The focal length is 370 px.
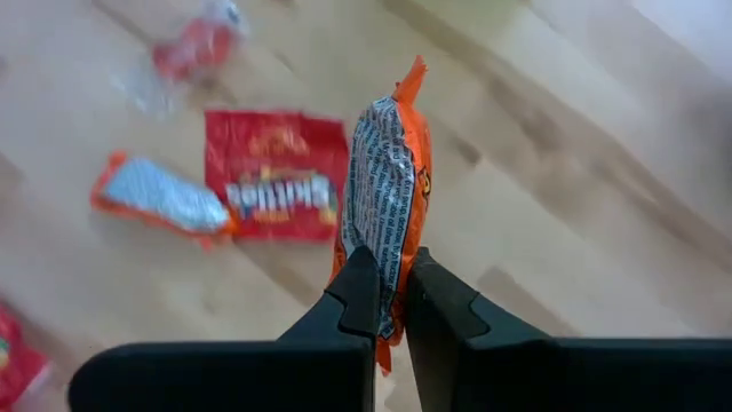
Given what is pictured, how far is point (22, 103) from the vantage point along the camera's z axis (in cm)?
20.9

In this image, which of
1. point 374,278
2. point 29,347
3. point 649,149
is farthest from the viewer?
point 649,149

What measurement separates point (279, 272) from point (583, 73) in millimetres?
214

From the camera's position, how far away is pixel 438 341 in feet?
0.22

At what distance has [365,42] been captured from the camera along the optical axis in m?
0.22

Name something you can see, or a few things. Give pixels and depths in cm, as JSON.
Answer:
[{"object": "orange candy packet", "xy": [383, 184], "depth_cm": 9.3}, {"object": "orange-ended packet", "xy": [161, 198], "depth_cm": 19.0}, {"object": "red packet", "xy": [276, 189], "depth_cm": 20.4}]

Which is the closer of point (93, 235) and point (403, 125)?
point (403, 125)

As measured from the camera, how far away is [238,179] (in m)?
0.21

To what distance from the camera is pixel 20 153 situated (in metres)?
0.21

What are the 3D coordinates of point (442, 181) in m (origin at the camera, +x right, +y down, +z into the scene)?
(0.045, -0.013, 0.215)

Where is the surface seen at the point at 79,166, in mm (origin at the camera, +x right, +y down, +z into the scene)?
(-161, -21, 208)

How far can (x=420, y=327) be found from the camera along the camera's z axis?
0.08 meters

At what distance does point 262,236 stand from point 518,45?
187 mm

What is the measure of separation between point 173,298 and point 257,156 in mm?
92

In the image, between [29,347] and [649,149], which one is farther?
[649,149]

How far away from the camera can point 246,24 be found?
216 mm

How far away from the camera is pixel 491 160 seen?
0.710 ft
